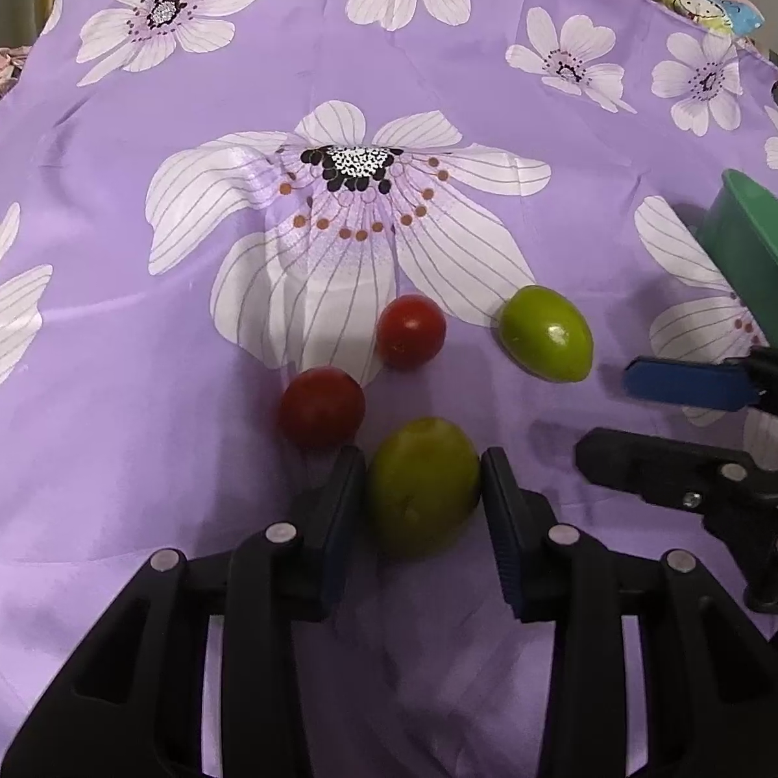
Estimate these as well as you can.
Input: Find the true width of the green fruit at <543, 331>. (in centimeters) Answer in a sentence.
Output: The real-world width of the green fruit at <543, 331> is close to 4.6 cm.
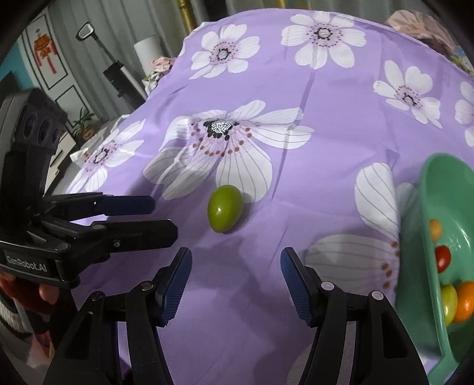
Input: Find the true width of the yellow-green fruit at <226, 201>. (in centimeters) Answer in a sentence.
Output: The real-world width of the yellow-green fruit at <226, 201> is close to 3.2 cm.
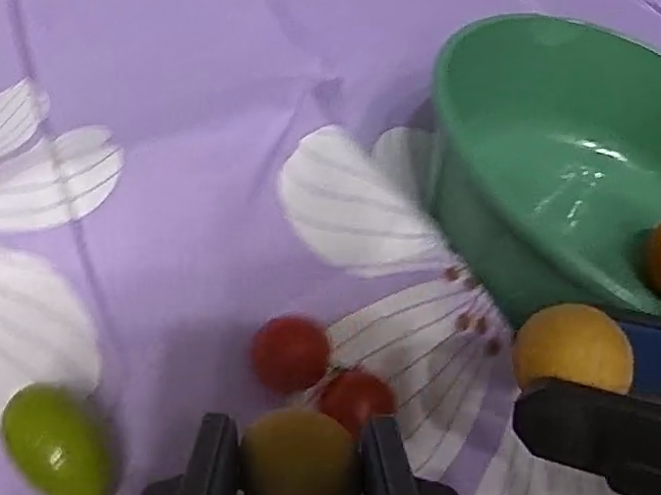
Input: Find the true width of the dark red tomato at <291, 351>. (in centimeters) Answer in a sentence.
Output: The real-world width of the dark red tomato at <291, 351> is close to 2.8 cm.
